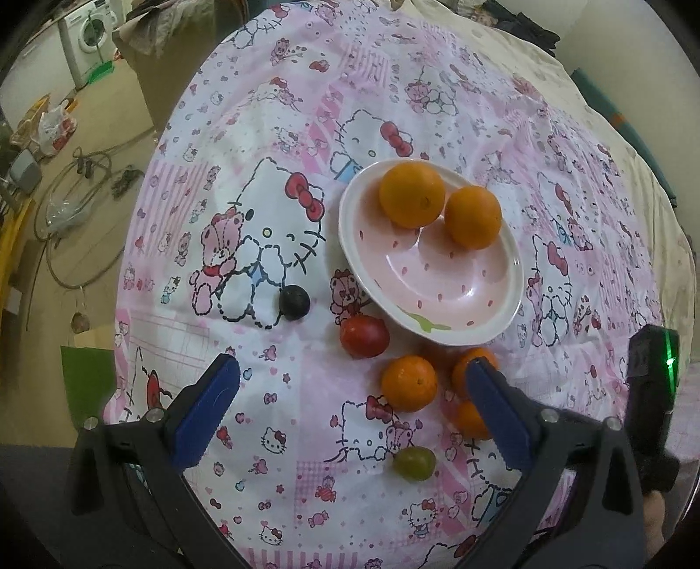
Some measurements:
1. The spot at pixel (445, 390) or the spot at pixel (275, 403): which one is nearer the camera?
the spot at pixel (275, 403)
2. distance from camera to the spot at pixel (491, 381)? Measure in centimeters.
approximately 8.5 centimeters
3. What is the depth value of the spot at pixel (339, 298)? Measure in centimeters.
approximately 20.8 centimeters
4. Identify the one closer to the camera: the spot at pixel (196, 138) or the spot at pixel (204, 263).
the spot at pixel (204, 263)
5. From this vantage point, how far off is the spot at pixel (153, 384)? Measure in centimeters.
approximately 15.1 centimeters
